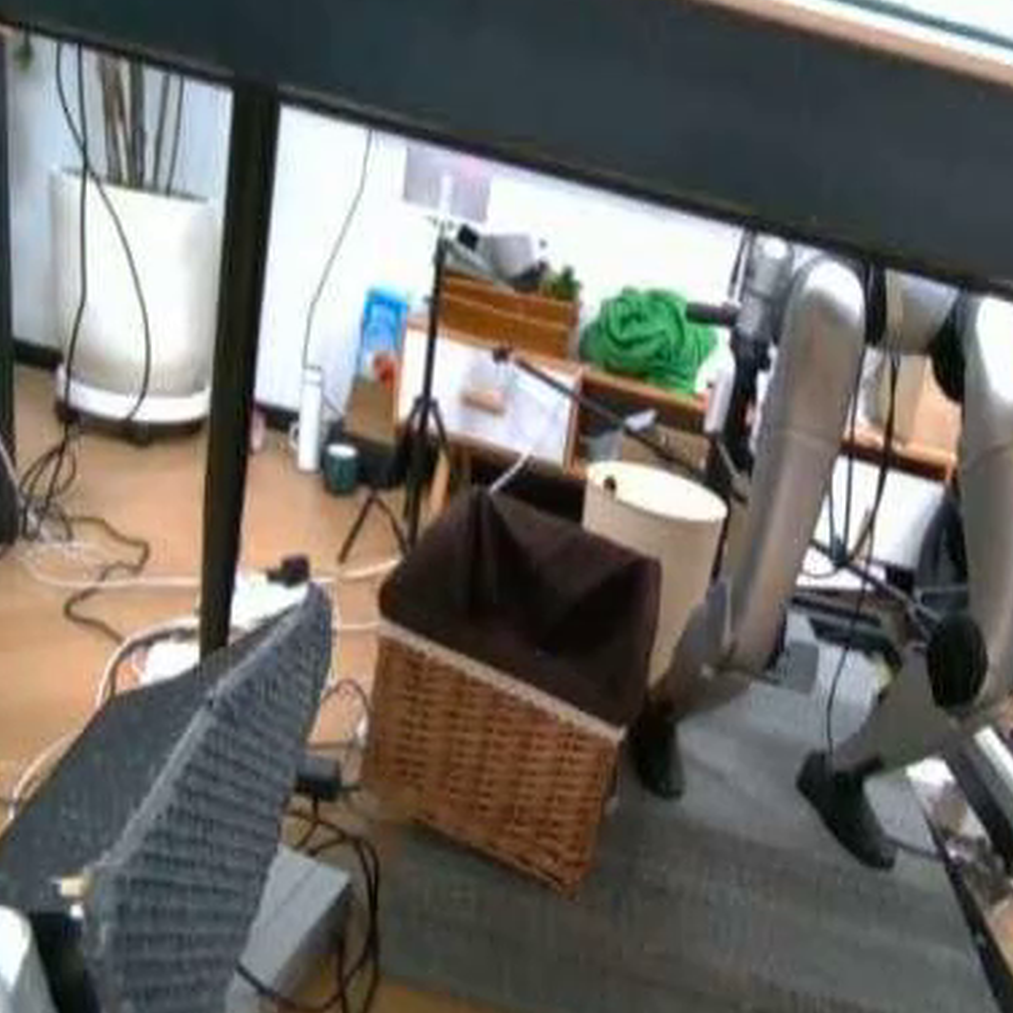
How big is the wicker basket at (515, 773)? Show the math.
Real size ~ 28.9 cm
Opposite edges: (373, 706), (601, 814)
Size in pixels = sqrt((601 - 373)**2 + (814 - 706)**2) = 252 px
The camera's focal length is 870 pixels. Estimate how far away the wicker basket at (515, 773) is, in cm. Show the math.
Distance = focal length * real size / size in pixels = 870 * 28.9 / 252 = 99.8 cm
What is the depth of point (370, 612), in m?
1.815
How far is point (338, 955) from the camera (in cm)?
105.7
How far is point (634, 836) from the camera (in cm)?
118.7
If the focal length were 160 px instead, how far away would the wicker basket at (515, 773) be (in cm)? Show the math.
Distance = focal length * real size / size in pixels = 160 * 28.9 / 252 = 18.3 cm
